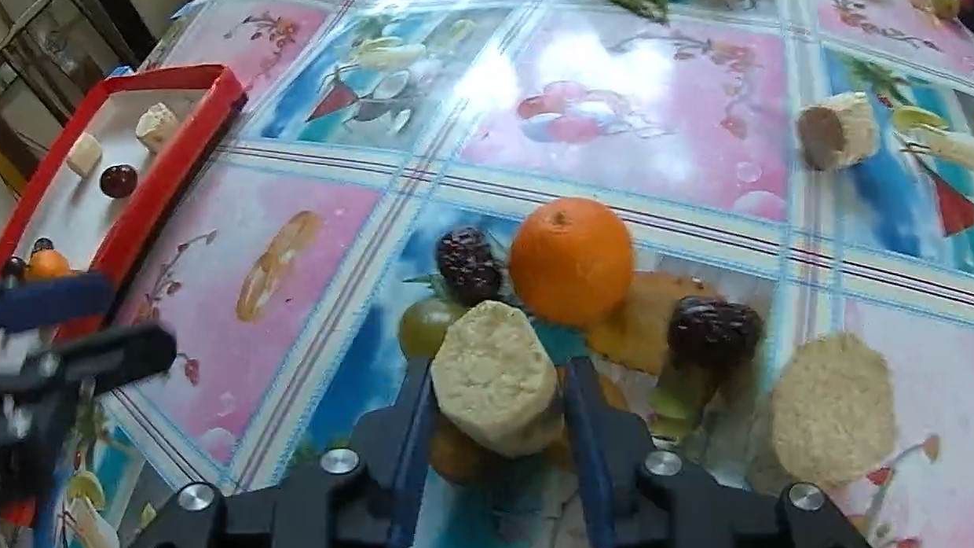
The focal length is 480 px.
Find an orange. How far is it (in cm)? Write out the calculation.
Pixel: (571, 263)
Endpoints: (571, 198), (571, 325)
Apparent size = 325 - 198 = 127 px
Real size ≈ 3.5 cm
Distance = focal length * real size / apparent size = 480 * 3.5 / 127 = 13.2 cm
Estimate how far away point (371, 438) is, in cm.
8.7
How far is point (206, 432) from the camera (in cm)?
14.6
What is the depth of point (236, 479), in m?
0.134
